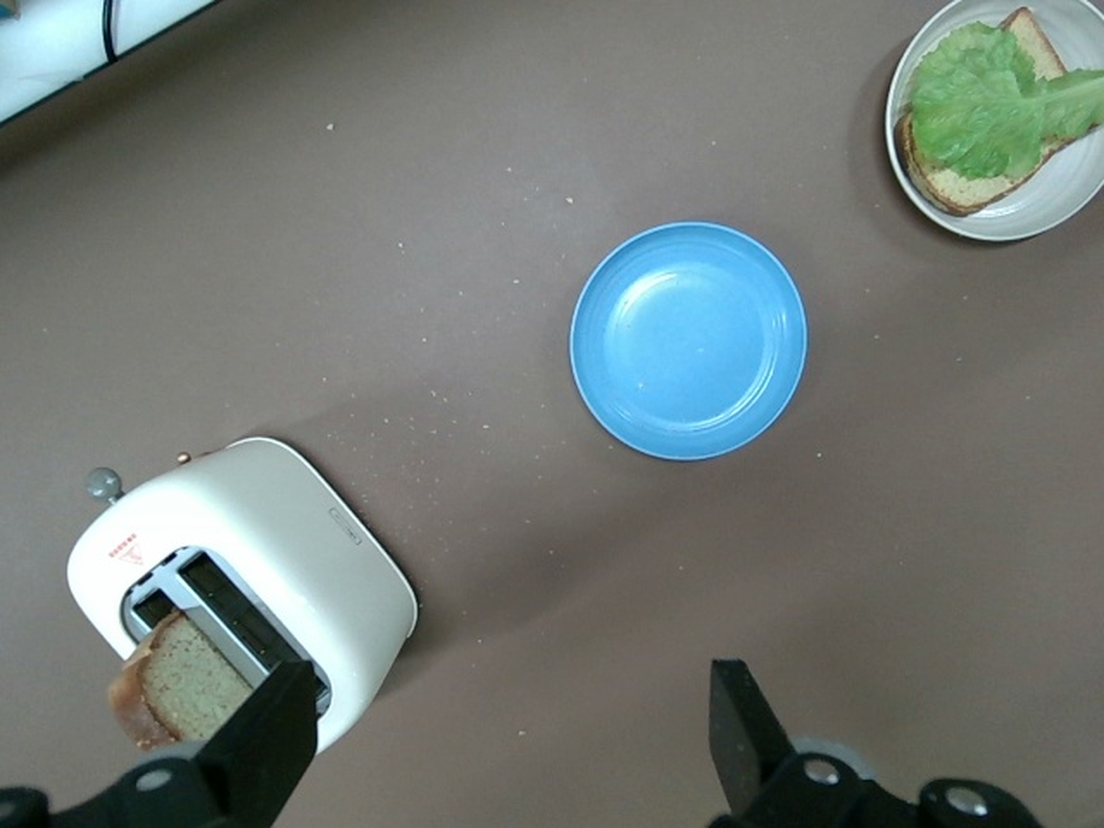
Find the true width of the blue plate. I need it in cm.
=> 19.5 cm
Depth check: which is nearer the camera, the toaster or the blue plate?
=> The toaster
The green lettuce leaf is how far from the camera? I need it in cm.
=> 52.2 cm
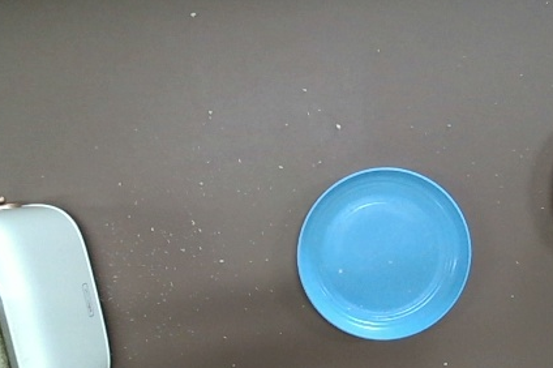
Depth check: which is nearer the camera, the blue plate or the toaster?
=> The toaster
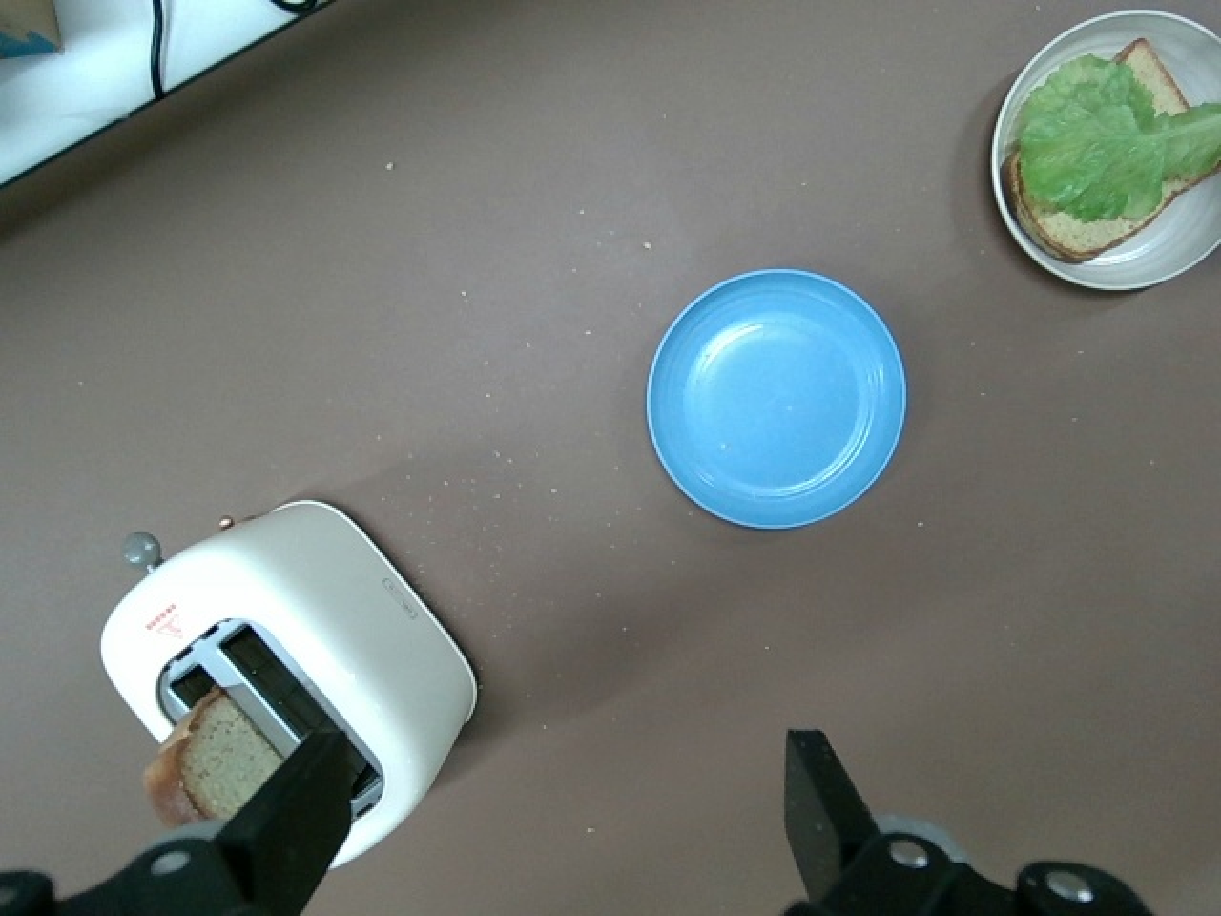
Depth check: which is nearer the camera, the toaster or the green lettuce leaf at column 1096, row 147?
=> The toaster
